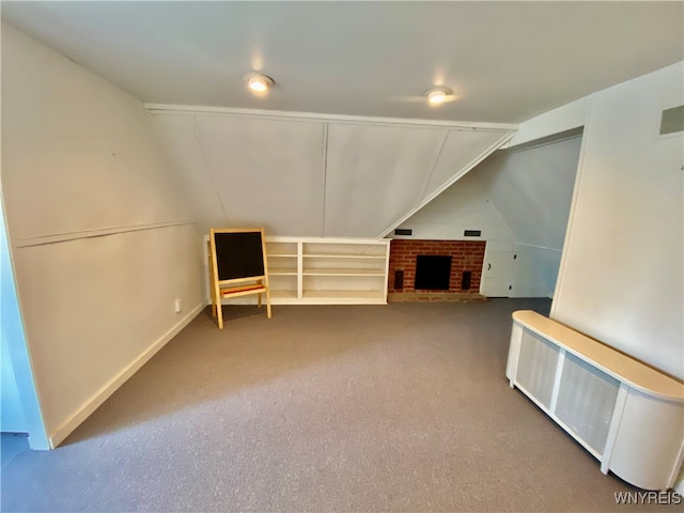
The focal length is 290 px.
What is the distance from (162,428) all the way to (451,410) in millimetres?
1843

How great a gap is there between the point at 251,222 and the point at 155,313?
1461 mm

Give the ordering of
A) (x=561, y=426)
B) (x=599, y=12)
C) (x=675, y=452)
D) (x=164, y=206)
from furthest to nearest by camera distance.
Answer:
1. (x=164, y=206)
2. (x=561, y=426)
3. (x=675, y=452)
4. (x=599, y=12)

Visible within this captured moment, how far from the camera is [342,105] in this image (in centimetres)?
221

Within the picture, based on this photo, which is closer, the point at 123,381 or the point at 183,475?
the point at 183,475

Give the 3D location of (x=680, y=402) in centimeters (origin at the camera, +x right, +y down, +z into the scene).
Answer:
(153, 66, 130)

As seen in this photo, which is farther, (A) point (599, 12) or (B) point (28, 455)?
(B) point (28, 455)

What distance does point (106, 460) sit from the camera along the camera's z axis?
1523mm

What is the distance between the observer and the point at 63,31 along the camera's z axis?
4.51 feet

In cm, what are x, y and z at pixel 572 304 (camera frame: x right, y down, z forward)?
(164, 34, 206)

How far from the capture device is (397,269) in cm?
430

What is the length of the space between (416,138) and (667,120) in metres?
1.57

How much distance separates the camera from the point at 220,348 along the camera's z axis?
270 centimetres

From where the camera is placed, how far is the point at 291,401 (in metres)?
2.02

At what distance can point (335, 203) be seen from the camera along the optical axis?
10.9 feet

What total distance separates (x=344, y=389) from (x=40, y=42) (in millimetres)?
2693

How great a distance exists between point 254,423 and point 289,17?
216 cm

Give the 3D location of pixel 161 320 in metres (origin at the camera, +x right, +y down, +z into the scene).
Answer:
(-1.70, 0.60, 2.72)

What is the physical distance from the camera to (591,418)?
1610 millimetres

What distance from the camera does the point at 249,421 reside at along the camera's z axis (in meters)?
1.82

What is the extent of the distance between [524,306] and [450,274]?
1073 millimetres

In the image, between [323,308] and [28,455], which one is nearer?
[28,455]

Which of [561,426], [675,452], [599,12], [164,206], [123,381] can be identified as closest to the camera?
[599,12]
